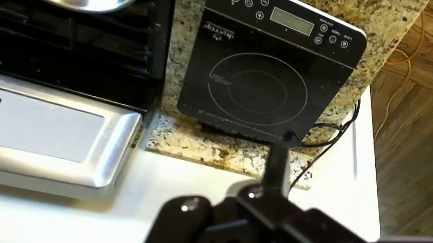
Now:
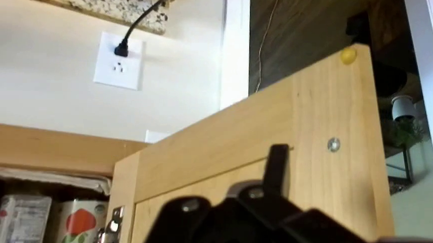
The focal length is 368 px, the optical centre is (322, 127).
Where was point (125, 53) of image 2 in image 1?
hidden
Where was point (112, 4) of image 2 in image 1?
hidden
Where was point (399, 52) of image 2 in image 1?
out of view
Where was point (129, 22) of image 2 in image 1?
[289, 182]
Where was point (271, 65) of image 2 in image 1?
hidden
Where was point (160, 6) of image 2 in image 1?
[307, 166]
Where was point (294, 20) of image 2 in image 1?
[391, 152]
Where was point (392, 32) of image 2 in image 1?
out of view
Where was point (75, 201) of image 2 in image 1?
out of view
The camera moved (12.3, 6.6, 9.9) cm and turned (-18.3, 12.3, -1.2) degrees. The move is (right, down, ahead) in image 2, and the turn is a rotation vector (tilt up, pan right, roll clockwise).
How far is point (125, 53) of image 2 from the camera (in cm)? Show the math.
In image 1: hidden, so can't triangulate
Depth by eye ≈ 78.8 cm
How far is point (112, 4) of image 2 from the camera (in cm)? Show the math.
In image 1: hidden, so can't triangulate
Depth by eye ≈ 80.2 cm
